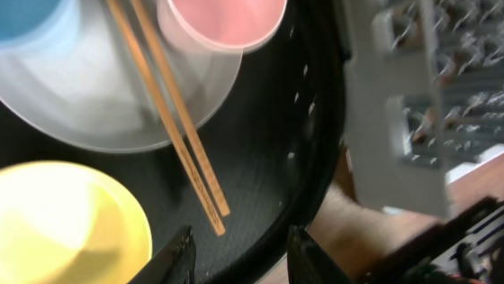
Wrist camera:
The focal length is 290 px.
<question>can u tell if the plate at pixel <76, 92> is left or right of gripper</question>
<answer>Left for the plate at pixel <76, 92>.</answer>
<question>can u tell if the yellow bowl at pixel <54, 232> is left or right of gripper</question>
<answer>Left for the yellow bowl at pixel <54, 232>.</answer>
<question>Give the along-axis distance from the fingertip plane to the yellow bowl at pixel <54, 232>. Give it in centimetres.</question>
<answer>9.2 centimetres from the fingertips.</answer>
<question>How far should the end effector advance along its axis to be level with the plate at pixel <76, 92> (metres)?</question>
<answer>0.136 metres from the fingertips.</answer>
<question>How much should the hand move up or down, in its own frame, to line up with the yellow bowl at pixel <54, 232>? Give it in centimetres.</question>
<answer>The gripper should go 8.7 centimetres down.</answer>
